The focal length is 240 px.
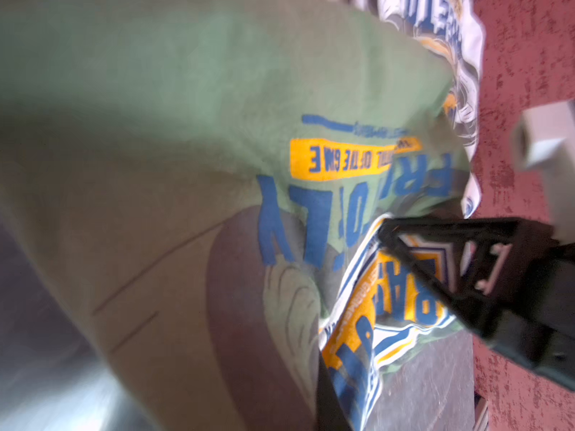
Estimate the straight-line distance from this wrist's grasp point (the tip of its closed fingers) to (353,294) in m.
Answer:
0.09

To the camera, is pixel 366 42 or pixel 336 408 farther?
pixel 366 42

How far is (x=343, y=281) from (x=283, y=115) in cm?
9.6

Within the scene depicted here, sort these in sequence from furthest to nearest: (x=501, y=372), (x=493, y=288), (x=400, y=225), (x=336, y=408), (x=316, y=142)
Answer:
(x=501, y=372)
(x=400, y=225)
(x=493, y=288)
(x=316, y=142)
(x=336, y=408)

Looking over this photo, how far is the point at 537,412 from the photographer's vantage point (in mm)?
408

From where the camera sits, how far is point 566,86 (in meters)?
0.34

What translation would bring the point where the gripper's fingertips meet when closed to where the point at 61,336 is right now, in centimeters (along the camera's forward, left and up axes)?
(0.0, 8.7, 0.6)

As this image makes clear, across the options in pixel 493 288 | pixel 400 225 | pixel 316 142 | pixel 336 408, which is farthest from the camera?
pixel 400 225

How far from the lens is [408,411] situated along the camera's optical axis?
0.27 m

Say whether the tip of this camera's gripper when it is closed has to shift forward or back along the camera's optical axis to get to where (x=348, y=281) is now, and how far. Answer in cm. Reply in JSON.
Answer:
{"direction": "forward", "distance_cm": 5.9}

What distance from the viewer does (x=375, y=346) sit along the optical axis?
7.23 inches

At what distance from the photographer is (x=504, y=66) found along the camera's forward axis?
15.08 inches

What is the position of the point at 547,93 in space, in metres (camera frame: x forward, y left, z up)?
(0.352, -0.381, 0.167)

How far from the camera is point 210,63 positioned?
7.1 centimetres

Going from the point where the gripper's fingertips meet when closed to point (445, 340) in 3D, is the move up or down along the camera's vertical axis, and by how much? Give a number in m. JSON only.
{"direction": "down", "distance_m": 0.111}

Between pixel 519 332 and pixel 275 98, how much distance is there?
15.9 centimetres

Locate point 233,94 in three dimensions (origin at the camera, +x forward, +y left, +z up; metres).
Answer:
(0.078, 0.018, 0.037)

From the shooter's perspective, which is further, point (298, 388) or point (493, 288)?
point (493, 288)

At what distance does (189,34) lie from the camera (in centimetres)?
6.6

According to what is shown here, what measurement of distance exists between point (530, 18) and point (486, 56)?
0.191 ft

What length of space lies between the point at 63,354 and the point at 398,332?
20.1 cm

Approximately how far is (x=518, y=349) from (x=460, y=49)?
0.25 metres

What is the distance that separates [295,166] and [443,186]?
13.7cm

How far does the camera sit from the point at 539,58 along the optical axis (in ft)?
1.16

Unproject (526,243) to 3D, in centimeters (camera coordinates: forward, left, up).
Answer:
(13.7, -13.6, -1.5)

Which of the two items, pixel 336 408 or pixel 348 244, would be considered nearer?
pixel 336 408

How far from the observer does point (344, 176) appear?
12.0 cm
